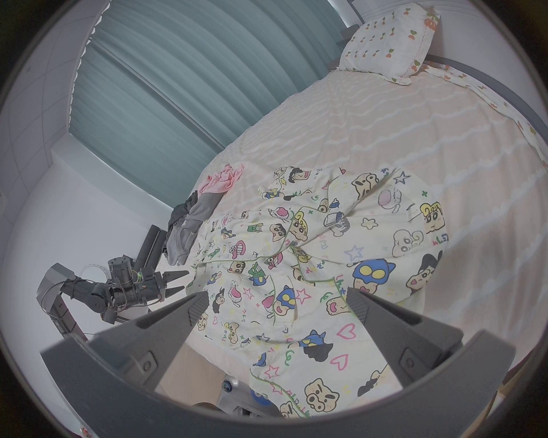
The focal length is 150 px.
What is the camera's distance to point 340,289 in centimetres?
16.2

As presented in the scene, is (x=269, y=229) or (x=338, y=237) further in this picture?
(x=269, y=229)

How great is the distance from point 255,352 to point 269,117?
1.197m

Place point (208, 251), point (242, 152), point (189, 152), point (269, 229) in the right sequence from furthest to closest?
point (189, 152), point (242, 152), point (208, 251), point (269, 229)

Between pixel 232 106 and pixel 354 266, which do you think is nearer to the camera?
pixel 354 266

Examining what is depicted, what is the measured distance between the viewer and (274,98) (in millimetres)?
1110

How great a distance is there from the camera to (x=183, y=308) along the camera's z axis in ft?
0.203

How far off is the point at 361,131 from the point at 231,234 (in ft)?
1.354

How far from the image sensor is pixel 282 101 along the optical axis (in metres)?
1.130

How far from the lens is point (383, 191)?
18.3 centimetres

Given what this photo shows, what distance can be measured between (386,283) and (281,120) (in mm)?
823

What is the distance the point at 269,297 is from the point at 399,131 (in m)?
0.409

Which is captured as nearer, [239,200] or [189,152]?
[239,200]

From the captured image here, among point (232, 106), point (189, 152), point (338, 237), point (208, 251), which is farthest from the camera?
point (189, 152)

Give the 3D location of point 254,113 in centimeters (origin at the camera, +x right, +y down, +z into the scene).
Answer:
(-18.4, -100.5, 122.0)

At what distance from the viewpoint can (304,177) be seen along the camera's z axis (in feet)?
0.952

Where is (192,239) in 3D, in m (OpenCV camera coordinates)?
(-0.362, 0.094, 0.609)

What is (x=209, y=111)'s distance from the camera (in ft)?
3.875

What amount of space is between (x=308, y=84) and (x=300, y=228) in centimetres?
143.1

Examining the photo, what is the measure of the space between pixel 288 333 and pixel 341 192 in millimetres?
227

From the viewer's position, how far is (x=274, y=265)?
0.817 feet

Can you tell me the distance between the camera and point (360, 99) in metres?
0.349

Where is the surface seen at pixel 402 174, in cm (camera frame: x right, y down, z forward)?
(18.8, -6.5, 16.8)
